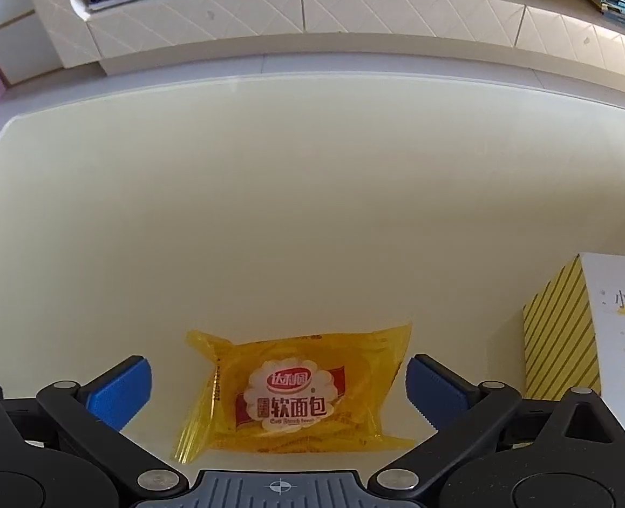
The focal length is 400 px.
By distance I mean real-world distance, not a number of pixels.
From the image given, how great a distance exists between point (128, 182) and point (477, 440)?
285mm

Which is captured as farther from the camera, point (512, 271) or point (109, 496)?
point (512, 271)

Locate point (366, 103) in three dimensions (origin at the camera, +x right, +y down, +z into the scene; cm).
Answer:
(4.5, -12.1, 31.0)

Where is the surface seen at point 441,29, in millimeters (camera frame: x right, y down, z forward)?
(327, -553, 855)

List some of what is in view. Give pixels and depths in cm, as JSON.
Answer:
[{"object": "yellow bread bag", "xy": [293, 398], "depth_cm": 16.6}, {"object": "desk", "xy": [284, 201], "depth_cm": 26.3}]

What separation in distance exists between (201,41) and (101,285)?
2.876ft

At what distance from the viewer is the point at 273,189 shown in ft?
0.879

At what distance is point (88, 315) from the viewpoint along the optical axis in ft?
0.743

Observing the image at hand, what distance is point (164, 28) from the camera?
0.852 m

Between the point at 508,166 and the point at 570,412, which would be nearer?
the point at 570,412

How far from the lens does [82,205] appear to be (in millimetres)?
270

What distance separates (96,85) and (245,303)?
1.103 m

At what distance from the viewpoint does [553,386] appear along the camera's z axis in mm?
169

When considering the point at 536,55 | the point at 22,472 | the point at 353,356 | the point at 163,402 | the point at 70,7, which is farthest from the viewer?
the point at 536,55

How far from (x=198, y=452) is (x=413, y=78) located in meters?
0.329

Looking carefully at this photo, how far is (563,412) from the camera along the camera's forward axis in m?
0.073

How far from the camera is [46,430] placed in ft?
0.228

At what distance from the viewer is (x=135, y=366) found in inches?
4.38
